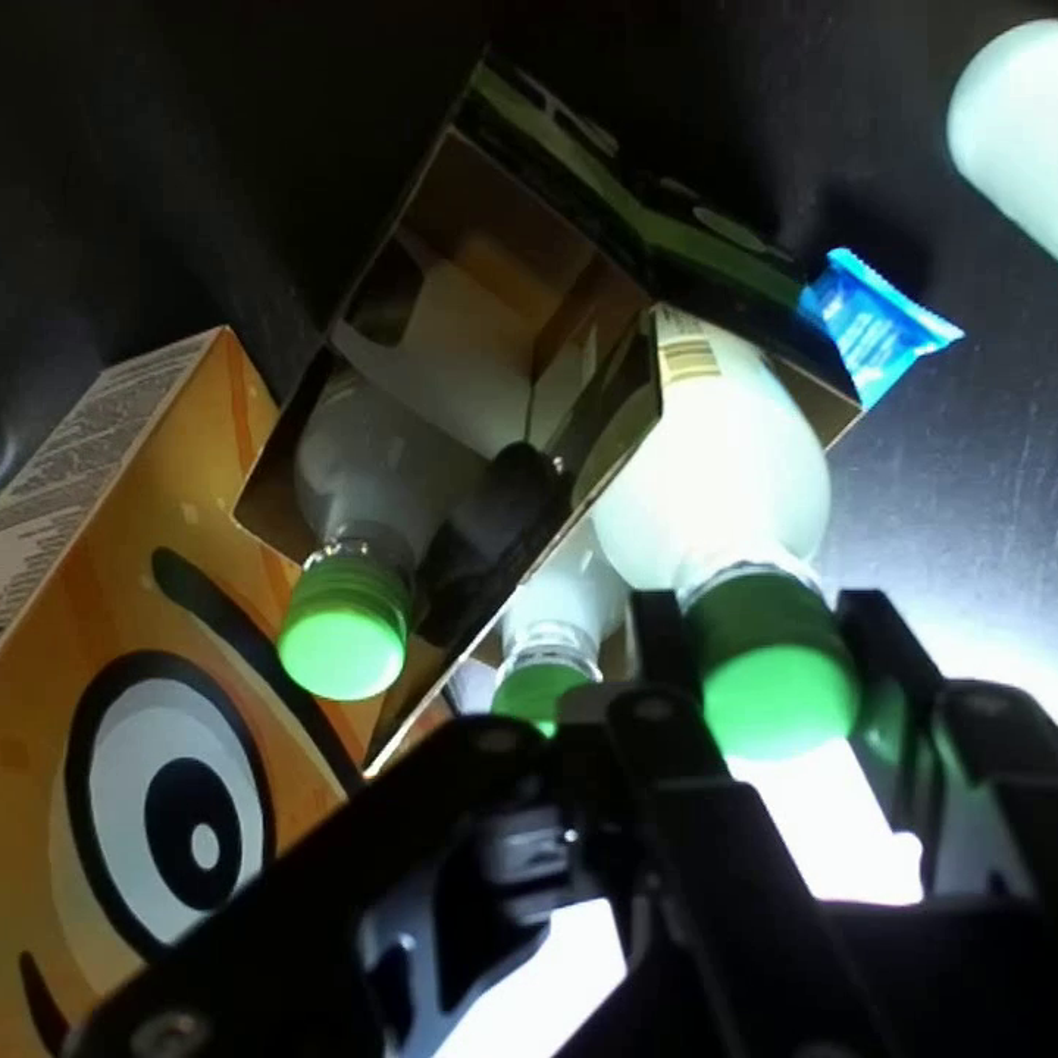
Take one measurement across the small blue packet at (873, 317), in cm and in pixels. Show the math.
Physical span ~ 4.6 cm
Endpoints: (826, 255), (910, 366)
Span in pixels = sqrt((910 - 826)**2 + (366 - 255)**2) = 139 px
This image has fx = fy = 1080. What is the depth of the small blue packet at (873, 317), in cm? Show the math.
Depth = focal length * physical span / span in pixels = 1080 * 4.6 / 139 = 35.7 cm
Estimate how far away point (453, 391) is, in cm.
26.0
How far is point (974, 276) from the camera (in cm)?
34.5
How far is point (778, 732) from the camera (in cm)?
15.7
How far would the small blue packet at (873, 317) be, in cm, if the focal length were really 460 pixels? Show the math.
Depth = focal length * physical span / span in pixels = 460 * 4.6 / 139 = 15.2 cm
